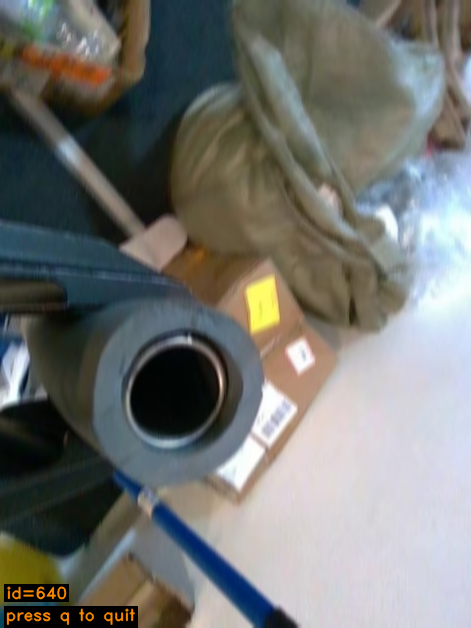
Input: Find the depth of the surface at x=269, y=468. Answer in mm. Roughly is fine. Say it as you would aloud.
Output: seven hundred ninety-two millimetres
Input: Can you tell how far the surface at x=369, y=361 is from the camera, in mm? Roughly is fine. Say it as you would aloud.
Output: eight hundred twenty-five millimetres
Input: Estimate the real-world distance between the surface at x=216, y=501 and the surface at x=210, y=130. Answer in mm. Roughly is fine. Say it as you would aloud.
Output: seven hundred thirty-four millimetres
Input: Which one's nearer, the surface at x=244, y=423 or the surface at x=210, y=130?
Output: the surface at x=244, y=423
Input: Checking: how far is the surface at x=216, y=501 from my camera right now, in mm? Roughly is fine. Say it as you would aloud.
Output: eight hundred one millimetres
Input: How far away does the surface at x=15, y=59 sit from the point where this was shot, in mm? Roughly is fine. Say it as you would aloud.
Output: six hundred fourteen millimetres
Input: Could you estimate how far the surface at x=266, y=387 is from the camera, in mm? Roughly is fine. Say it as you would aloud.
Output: eight hundred one millimetres
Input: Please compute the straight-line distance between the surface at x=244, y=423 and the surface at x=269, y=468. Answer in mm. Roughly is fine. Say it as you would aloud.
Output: seven hundred eighty-three millimetres
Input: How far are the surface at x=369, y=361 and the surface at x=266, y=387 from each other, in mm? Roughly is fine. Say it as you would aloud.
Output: two hundred twenty-four millimetres
